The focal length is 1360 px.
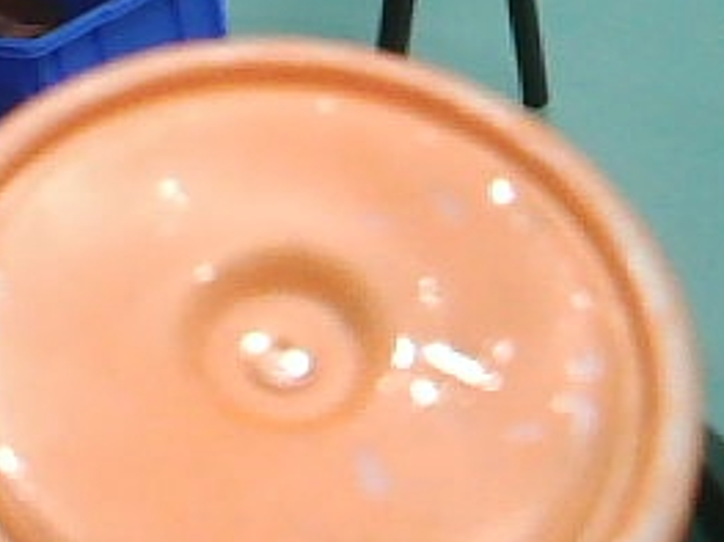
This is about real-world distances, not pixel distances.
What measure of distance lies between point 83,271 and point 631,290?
0.119 ft

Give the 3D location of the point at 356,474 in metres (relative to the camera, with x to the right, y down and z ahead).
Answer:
(0.000, 0.012, 0.085)

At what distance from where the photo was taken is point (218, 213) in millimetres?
92

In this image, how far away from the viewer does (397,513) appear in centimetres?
8.4

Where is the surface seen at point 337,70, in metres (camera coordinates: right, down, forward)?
(-0.002, -0.015, 0.098)

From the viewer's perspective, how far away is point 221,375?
0.09 m

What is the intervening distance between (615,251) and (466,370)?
0.01 metres

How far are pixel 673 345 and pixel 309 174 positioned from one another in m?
0.03

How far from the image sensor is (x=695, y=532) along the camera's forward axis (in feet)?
0.33

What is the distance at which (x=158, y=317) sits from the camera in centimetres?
8.9

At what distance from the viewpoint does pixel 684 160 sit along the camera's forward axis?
98.65 inches

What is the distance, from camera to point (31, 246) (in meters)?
0.09

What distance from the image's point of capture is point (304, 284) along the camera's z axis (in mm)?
91

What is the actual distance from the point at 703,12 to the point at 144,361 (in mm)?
3172

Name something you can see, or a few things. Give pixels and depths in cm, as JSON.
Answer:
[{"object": "orange capacitor", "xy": [284, 392], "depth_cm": 8.8}]
